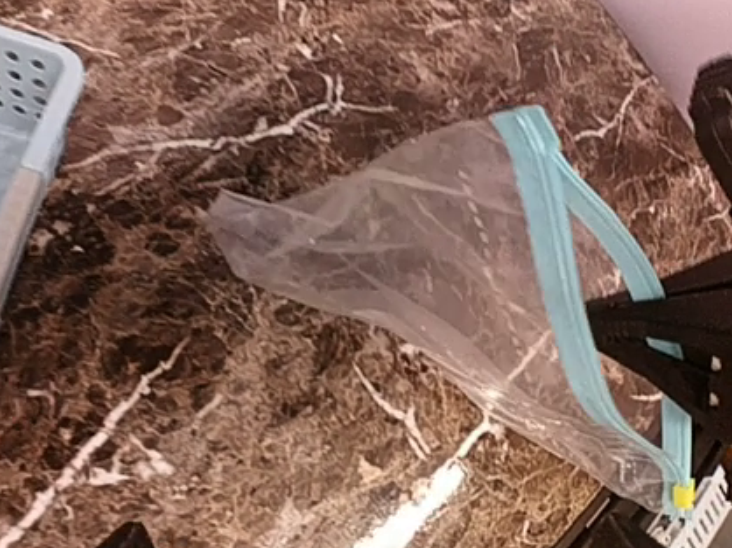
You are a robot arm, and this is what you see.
<question>What's the camera depth reading for point (230, 351)?
A) 152 millimeters B) 321 millimeters</question>
<answer>B)</answer>
<question>What's the camera depth reading for point (508, 468)?
A) 211 millimeters B) 121 millimeters C) 366 millimeters D) 636 millimeters</question>
<answer>C)</answer>
<question>What's the camera depth reading for point (156, 366)?
A) 75 millimeters B) 38 millimeters C) 302 millimeters D) 151 millimeters</question>
<answer>C)</answer>
<question>What's the camera depth reading for point (414, 407)?
A) 501 millimeters B) 354 millimeters</question>
<answer>B)</answer>
<question>What's the camera depth reading for point (559, 128)?
A) 2198 millimeters B) 488 millimeters C) 1036 millimeters</question>
<answer>B)</answer>
